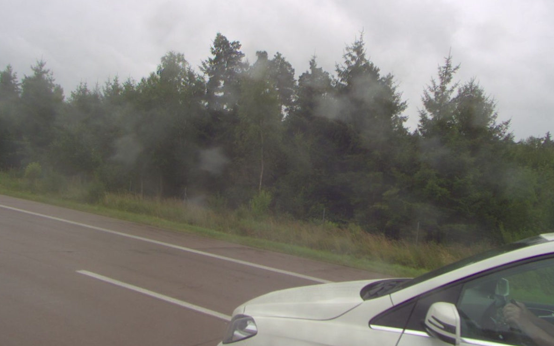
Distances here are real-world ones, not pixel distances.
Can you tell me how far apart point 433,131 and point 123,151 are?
21242 millimetres

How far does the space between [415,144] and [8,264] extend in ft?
72.7

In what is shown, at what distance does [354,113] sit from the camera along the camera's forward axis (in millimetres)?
31902

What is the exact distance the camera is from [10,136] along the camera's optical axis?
4786cm

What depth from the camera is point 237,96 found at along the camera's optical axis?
35.0 m

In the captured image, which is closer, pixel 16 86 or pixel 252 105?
pixel 252 105

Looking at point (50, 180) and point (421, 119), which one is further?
point (50, 180)

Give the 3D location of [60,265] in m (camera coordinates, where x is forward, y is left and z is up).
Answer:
(7.17, 3.35, -1.39)

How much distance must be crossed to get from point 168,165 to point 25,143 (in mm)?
18322

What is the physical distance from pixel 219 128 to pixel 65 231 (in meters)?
23.3

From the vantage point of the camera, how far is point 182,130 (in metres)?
36.9

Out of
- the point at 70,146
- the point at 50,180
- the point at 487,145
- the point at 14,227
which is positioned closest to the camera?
the point at 14,227

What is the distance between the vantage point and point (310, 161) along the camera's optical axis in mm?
37252

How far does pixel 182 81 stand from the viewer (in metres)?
36.5

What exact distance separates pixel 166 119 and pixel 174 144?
3.58 meters

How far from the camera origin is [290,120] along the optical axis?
4590cm

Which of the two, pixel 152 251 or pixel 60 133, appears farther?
pixel 60 133

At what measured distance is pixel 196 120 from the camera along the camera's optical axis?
3611cm

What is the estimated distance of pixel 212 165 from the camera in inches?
1290

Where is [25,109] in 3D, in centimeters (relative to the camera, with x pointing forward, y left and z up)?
(5048, 2690, 653)

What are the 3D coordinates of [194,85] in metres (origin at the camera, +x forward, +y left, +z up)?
(34.95, 6.15, 6.28)

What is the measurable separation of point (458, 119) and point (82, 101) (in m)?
39.3

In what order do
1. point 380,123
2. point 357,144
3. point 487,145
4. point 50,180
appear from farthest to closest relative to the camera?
point 50,180 → point 357,144 → point 380,123 → point 487,145
